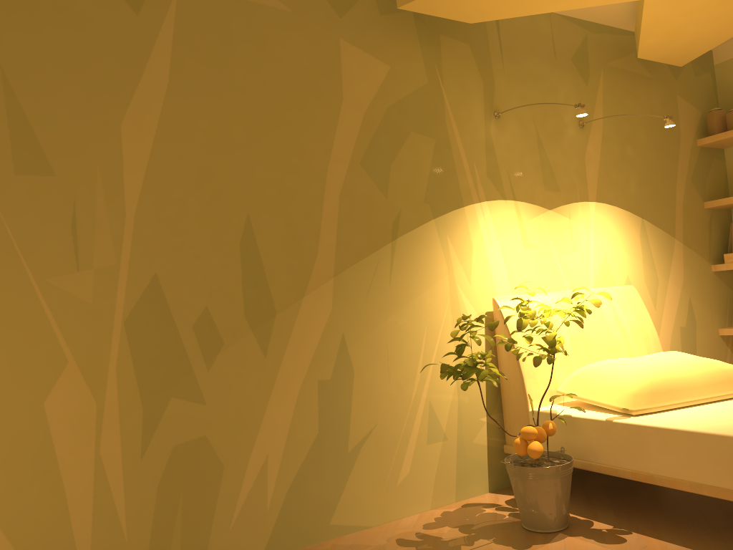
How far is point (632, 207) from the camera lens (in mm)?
3640

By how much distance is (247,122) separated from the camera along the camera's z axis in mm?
2470

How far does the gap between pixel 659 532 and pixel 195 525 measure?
5.42ft

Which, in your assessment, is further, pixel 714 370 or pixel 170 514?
pixel 714 370

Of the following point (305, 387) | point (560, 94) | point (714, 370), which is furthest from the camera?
point (560, 94)

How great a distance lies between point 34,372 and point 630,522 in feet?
7.16

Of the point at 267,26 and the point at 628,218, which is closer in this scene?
the point at 267,26

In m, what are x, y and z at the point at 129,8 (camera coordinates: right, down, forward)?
(-0.85, -0.95, 2.28)

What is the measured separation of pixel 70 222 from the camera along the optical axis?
2.11 m

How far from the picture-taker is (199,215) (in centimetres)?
234

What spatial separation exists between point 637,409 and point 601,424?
0.15 m

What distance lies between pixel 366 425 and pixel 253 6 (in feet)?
5.74

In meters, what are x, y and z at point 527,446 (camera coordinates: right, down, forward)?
(0.60, 0.64, 2.38)

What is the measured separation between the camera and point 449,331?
288 cm

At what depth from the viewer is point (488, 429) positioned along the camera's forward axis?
2950 mm

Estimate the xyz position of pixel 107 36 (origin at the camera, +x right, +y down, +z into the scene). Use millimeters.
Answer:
(-911, -836, 2229)

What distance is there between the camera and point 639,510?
251cm

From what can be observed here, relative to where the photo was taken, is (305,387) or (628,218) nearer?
(305,387)

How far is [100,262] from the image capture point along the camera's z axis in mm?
2151

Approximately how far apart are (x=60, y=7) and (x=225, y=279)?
1.08 metres

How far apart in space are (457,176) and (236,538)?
1814 millimetres

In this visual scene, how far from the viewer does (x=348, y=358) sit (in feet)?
8.54

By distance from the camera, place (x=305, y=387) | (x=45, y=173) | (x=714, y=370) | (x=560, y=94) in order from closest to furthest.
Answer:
(x=45, y=173), (x=305, y=387), (x=714, y=370), (x=560, y=94)
